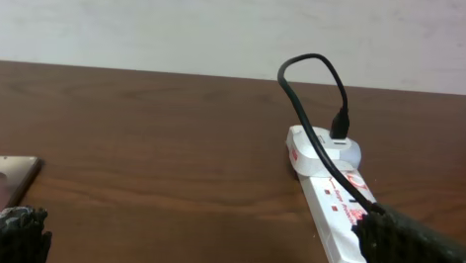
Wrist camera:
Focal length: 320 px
### I need to know whether the socket at column 333, row 211 is less than 0.14 m from the hand's fingertips. True or false?
false

### From the jaws, how far left or right is the black plug at column 340, row 127? In m, please.
0.149 m right

### Along the gripper's forward direction, how far do the fingertips have left to the black plug at column 340, row 127? In m, please.
0.231 m

